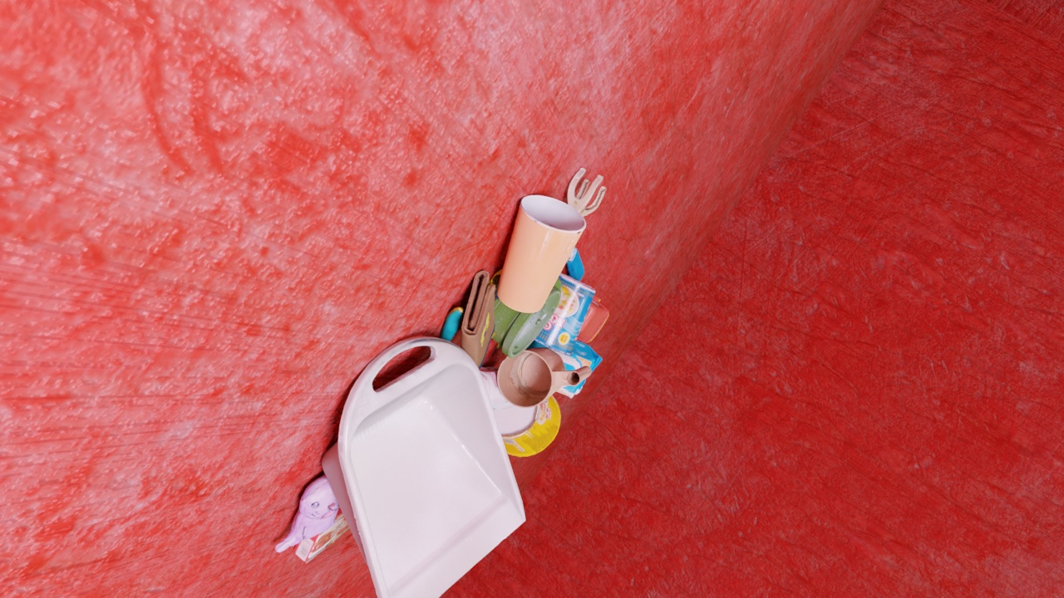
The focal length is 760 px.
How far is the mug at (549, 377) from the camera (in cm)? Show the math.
Opposite edges: (511, 403), (587, 366)
Actual size ≈ 12.6 cm
Apparent size = √((587 - 511)² + (403 - 366)²) = 85 px
Distance from the camera = focal length · actual size / apparent size = 760 · 12.6 / 85 = 112.7 cm
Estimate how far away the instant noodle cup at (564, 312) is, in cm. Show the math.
Opposite edges: (578, 280), (553, 348)
Actual size ≈ 11.4 cm
Apparent size = √((578 - 553)² + (348 - 280)²) = 72 px
Distance from the camera = focal length · actual size / apparent size = 760 · 11.4 / 72 = 120.3 cm
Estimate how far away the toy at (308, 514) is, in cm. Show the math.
Opposite edges: (321, 476), (283, 551)
Actual size ≈ 9.6 cm
Apparent size = √((321 - 283)² + (551 - 476)²) = 84 px
Distance from the camera = focal length · actual size / apparent size = 760 · 9.6 / 84 = 86.9 cm
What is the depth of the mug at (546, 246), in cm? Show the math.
Opposite edges: (555, 198), (524, 312)
Actual size ≈ 13.7 cm
Apparent size = √((555 - 524)² + (312 - 198)²) = 118 px
Distance from the camera = focal length · actual size / apparent size = 760 · 13.7 / 118 = 88.2 cm
